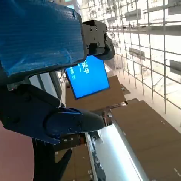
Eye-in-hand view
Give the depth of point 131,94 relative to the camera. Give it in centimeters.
Measured from the camera, point 131,94 is 471.8 centimeters away.
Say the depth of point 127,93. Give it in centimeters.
The range from the camera to point 127,93 is 482.3 centimeters.
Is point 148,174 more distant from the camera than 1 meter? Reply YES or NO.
YES
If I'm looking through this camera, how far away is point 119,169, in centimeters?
The distance between the lens and point 119,169 is 250.7 centimeters.
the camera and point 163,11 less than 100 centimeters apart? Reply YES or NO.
NO
